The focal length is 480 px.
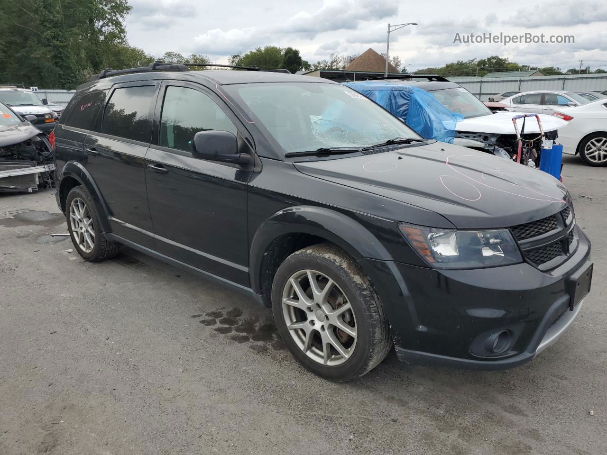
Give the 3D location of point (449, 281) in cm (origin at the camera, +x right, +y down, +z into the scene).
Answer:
(70, 26, 228)

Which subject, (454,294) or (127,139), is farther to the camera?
(127,139)

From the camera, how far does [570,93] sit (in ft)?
51.2

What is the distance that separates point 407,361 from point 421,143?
1851 millimetres

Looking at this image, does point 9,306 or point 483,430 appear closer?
point 483,430

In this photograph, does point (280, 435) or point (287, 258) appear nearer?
point (280, 435)

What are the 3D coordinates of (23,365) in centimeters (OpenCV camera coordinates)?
(-183, 90, 311)

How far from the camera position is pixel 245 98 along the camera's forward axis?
329 centimetres

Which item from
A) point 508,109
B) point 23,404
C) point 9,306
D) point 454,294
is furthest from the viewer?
point 508,109

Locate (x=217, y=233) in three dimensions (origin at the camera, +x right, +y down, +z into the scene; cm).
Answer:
(-59, 4, 329)

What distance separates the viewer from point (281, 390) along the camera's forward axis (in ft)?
9.16

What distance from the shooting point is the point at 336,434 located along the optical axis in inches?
95.1

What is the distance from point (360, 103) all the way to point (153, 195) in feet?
6.08

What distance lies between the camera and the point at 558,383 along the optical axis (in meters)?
2.80

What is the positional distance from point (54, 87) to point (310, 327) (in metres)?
48.6

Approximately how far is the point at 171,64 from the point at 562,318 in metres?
3.51

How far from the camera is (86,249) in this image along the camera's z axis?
490cm

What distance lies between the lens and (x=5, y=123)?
886cm

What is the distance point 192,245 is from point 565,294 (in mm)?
2437

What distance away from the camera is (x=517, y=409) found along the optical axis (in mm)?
2598

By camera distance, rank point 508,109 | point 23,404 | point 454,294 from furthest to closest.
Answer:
point 508,109
point 23,404
point 454,294

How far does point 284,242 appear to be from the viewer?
2971 mm

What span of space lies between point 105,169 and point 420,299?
313cm
